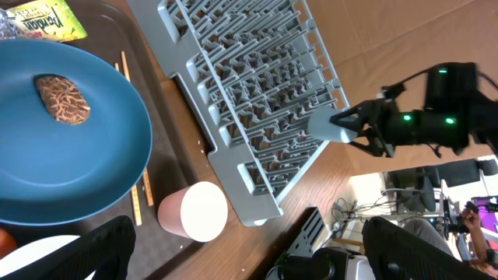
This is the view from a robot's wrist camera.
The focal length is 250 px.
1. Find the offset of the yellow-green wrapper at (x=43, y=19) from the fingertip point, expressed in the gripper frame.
left 26.4 cm, up 7.1 cm, forward 28.3 cm
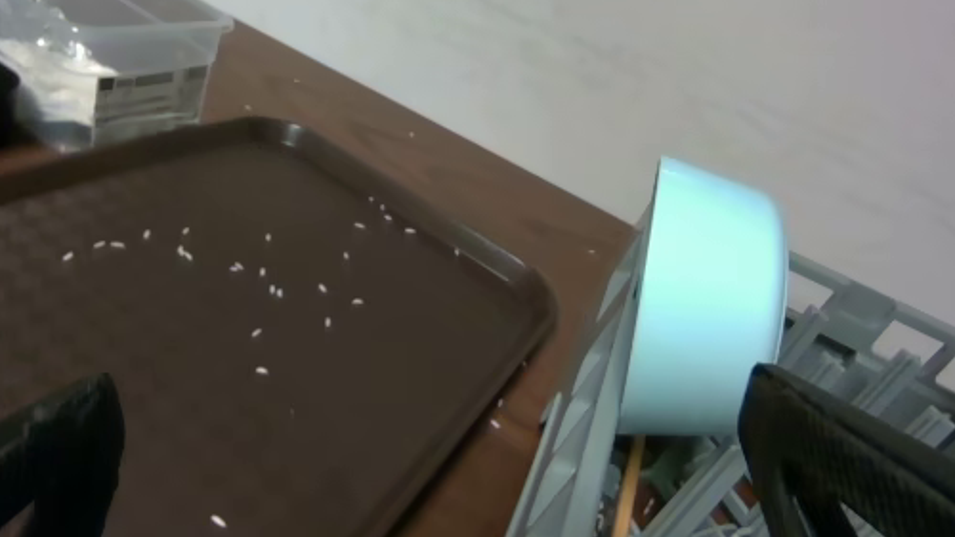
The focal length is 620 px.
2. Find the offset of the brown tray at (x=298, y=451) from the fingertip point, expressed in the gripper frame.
left 5.9 cm, down 15.3 cm, forward 13.5 cm
